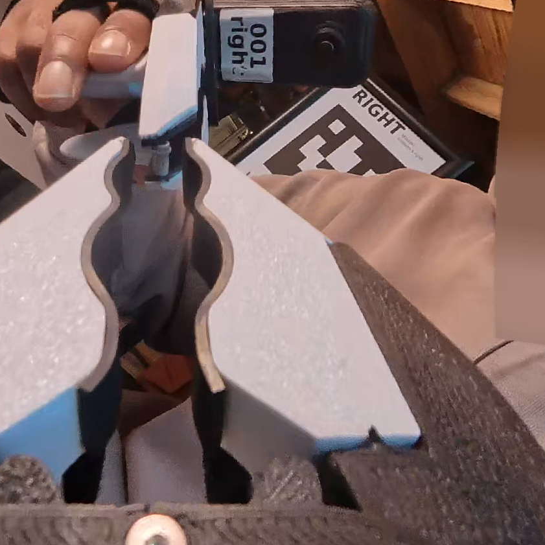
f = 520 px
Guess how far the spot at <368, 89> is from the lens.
Roughly 32.6 in from the viewpoint.
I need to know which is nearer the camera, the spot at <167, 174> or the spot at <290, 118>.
The closer one is the spot at <167, 174>.
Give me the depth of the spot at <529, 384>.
11.6 in, roughly.
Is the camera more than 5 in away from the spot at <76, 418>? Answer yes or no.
No.
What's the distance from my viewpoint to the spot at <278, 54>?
It's roughly 10.6 in from the lens.
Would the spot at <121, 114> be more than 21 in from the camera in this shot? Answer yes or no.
No.
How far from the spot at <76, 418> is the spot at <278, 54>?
Best guess: 9.6 in.
